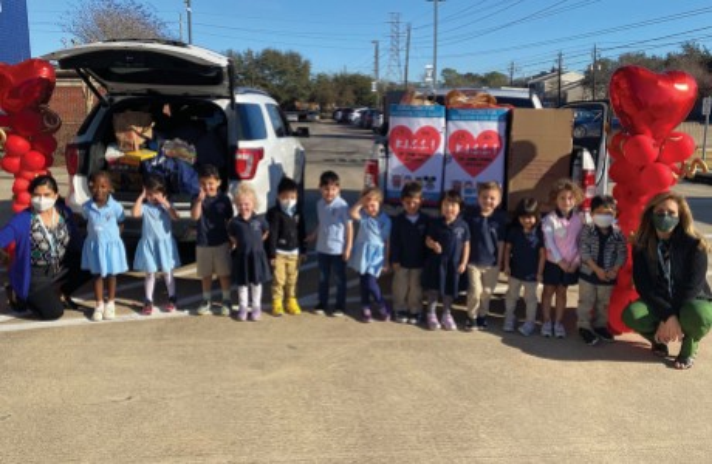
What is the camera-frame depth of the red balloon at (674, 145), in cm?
475.8
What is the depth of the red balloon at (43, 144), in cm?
579.7
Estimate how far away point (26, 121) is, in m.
5.66
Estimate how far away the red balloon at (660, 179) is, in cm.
472.3
